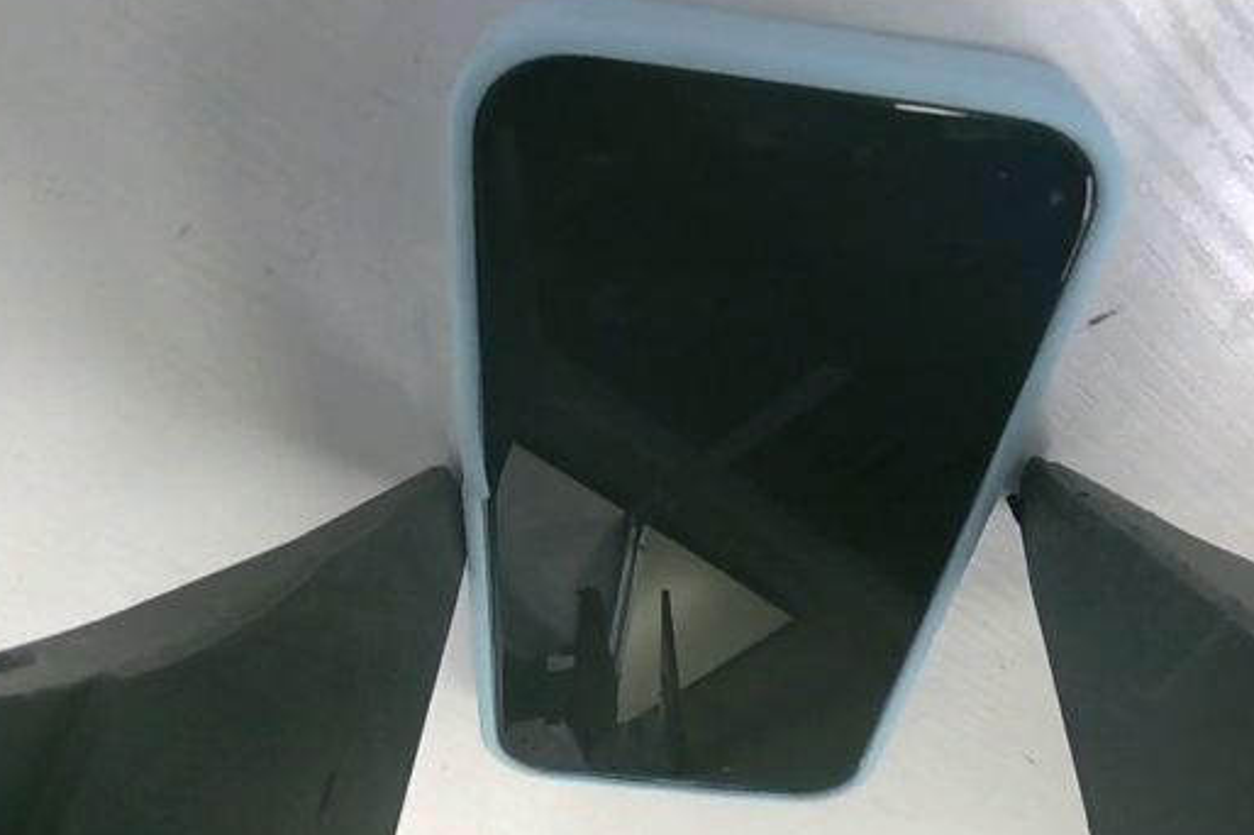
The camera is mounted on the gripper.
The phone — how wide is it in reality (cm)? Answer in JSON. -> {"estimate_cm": 7.7}
